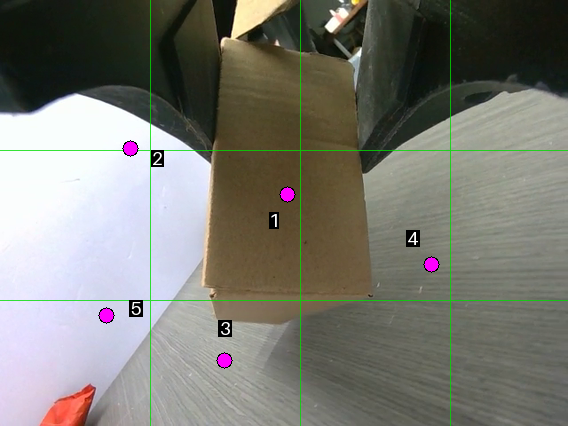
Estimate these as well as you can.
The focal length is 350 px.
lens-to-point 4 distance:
19.2 centimeters
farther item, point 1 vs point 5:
point 5
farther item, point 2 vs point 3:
point 2
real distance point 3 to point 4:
21.7 centimeters
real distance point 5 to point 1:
72.4 centimeters
